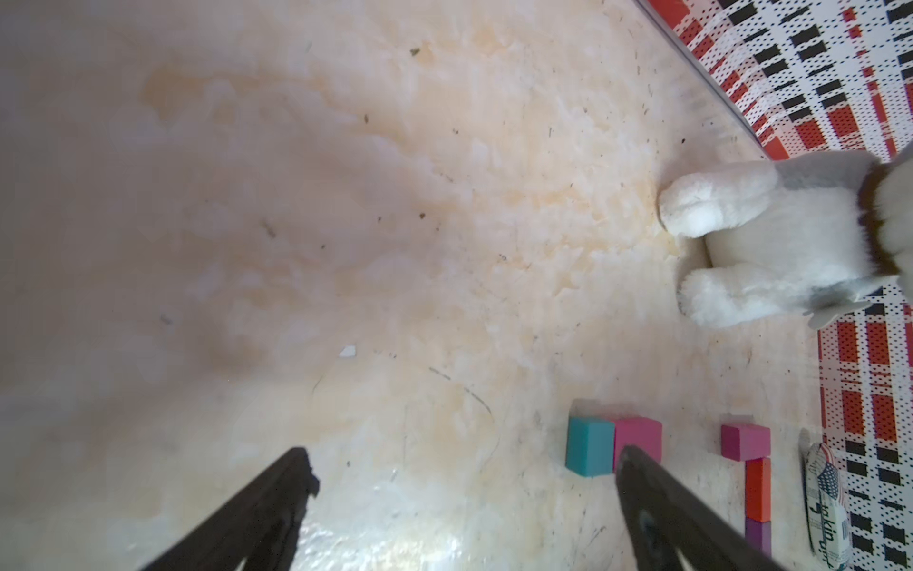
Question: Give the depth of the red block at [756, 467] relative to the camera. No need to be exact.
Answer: 35 centimetres

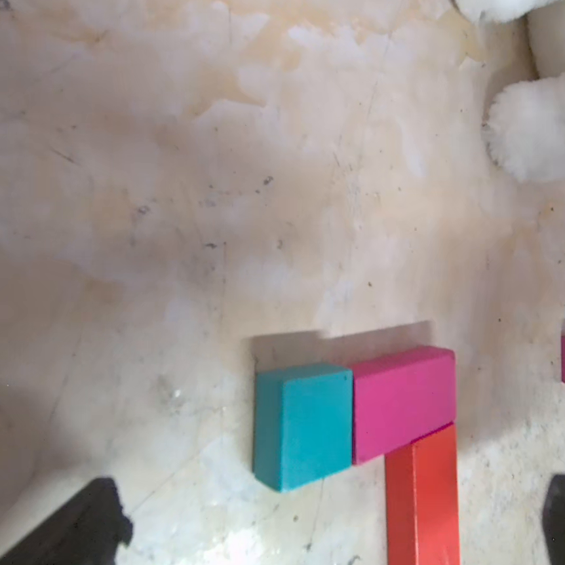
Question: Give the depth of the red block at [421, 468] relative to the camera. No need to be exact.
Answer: 17 centimetres

